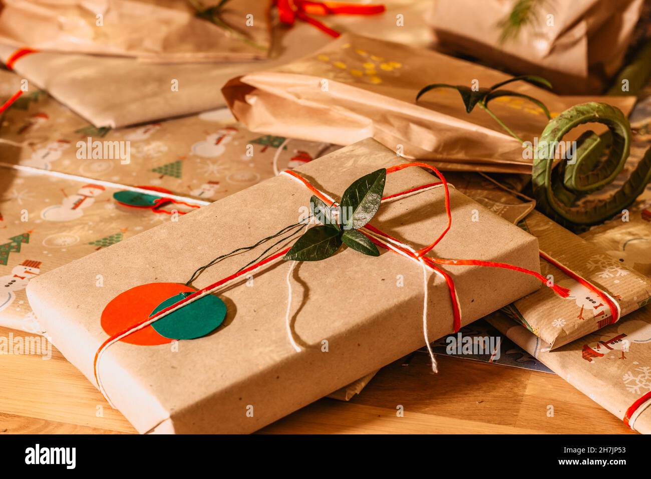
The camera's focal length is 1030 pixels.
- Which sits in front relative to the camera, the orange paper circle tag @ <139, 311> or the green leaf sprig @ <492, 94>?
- the orange paper circle tag
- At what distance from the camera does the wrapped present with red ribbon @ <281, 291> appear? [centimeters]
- 49.4 centimeters
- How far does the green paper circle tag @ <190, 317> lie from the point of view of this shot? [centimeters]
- 48.0 centimeters
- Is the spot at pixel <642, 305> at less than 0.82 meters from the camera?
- yep
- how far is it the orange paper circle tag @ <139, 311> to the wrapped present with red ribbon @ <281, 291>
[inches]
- 2.7 inches
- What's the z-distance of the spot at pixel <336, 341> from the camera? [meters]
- 0.476 meters
